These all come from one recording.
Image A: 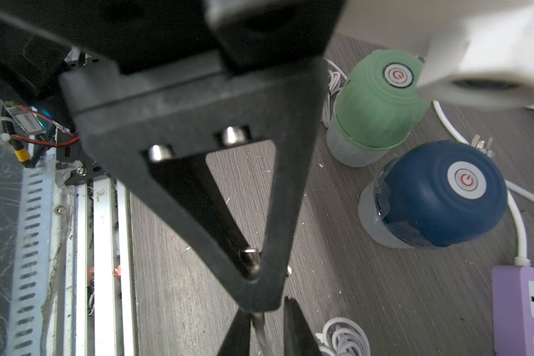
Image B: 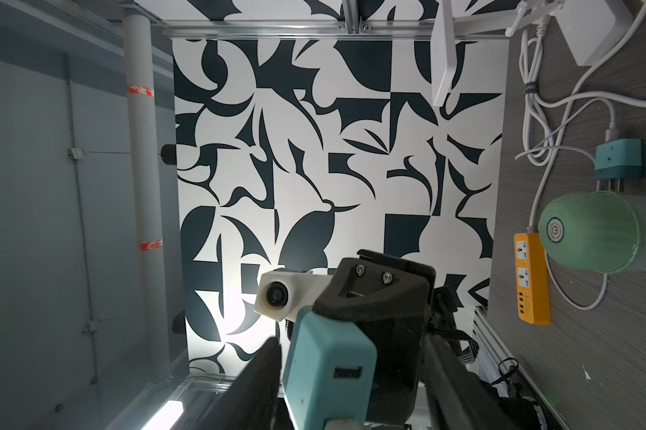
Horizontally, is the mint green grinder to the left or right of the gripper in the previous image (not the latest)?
right
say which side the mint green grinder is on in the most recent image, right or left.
right
